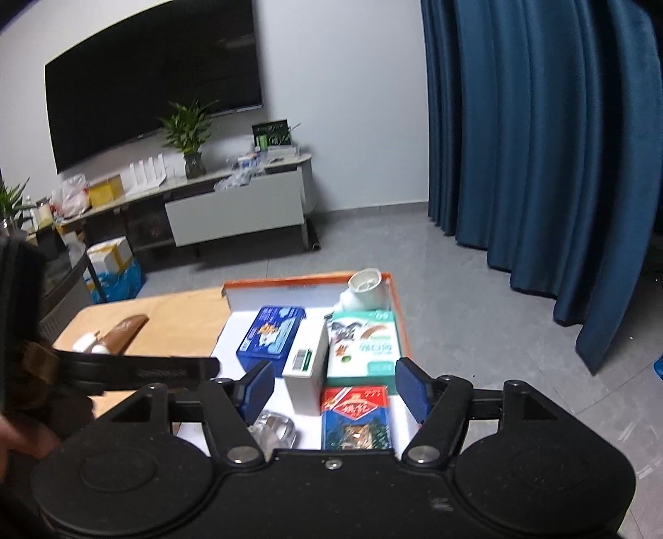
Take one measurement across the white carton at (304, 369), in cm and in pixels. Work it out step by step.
Real size ≈ 9.3 cm
Endpoints: (298, 413), (311, 318)
Apparent size = sqrt((311 - 298)^2 + (413 - 318)^2) = 96 px
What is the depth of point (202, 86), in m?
1.219
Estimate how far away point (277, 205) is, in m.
1.264
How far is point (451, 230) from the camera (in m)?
1.517
